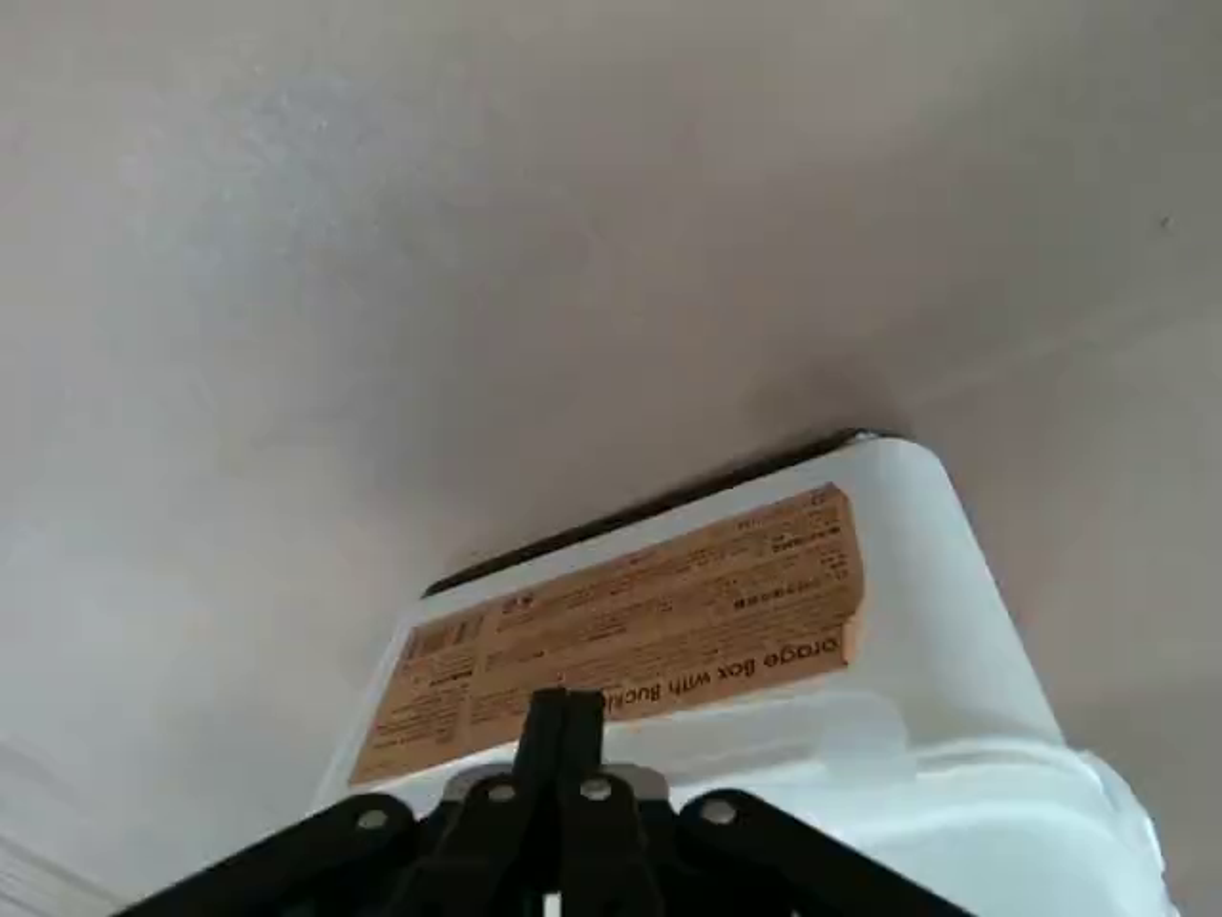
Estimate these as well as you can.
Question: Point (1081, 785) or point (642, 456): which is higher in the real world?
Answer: Point (1081, 785) is higher.

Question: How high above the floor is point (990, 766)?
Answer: It's 11 cm up.

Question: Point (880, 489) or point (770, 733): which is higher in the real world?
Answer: It's point (770, 733).

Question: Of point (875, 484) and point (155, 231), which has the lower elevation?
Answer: It's point (155, 231).

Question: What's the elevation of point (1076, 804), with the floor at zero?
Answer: It's 11 cm up.

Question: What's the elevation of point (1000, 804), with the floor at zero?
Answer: Its height is 12 cm.

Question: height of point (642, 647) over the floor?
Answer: Its height is 7 cm.

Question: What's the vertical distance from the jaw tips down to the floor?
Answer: The drop is 9 cm.

